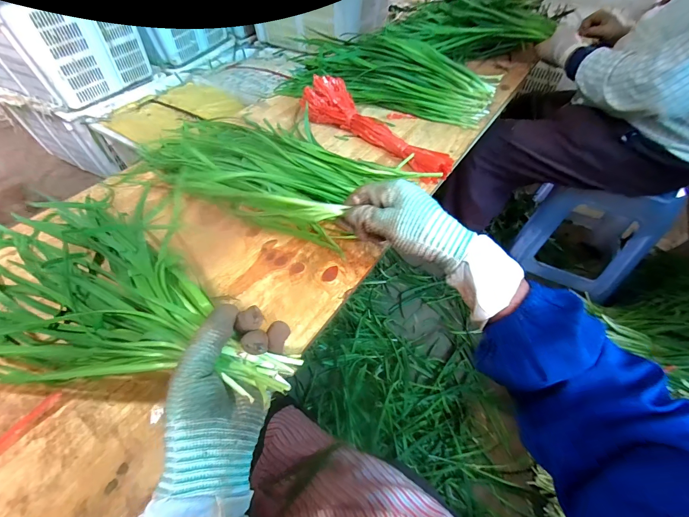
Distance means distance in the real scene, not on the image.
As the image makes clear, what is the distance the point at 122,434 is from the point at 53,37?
1.438 meters

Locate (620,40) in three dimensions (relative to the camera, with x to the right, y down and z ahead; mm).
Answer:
(655, -515, 744)

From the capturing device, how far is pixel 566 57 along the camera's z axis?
757 millimetres

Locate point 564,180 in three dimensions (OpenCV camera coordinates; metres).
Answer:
(0.596, -0.212, 0.850)

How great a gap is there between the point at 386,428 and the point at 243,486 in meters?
0.654

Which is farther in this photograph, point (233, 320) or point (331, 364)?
point (331, 364)

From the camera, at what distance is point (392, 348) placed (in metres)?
0.978

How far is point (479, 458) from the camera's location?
2.669 feet

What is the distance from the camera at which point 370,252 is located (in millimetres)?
427

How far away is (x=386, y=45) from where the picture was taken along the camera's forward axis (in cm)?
69.3

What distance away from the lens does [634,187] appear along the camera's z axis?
796mm

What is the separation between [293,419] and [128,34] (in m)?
1.620

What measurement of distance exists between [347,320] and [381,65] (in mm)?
721

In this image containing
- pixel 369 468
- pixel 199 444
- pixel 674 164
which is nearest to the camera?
pixel 199 444

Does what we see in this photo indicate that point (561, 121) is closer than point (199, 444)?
No

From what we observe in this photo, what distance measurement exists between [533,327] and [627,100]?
668mm

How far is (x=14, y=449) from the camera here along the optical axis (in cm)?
27.6

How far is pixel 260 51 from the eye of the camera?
1.643 meters

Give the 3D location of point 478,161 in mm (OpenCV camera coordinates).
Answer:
(384, -277, 901)

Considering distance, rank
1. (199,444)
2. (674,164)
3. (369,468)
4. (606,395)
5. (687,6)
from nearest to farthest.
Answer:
(199,444) → (606,395) → (369,468) → (687,6) → (674,164)

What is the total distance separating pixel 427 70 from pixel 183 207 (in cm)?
56.1

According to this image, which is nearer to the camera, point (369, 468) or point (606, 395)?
point (606, 395)

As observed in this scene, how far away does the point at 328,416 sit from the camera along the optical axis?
2.815 feet
